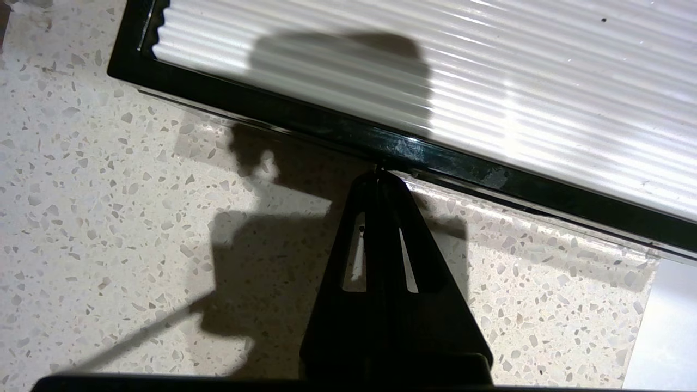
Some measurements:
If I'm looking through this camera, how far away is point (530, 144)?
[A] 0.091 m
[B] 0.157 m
[A]
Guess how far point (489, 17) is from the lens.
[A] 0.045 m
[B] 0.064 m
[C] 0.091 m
[C]
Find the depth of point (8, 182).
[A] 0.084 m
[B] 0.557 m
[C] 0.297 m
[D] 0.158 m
[D]
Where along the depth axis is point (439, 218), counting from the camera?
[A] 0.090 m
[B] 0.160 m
[B]
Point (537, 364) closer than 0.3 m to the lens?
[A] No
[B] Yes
[B]
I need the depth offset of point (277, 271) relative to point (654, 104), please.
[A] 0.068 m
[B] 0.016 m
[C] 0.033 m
[A]
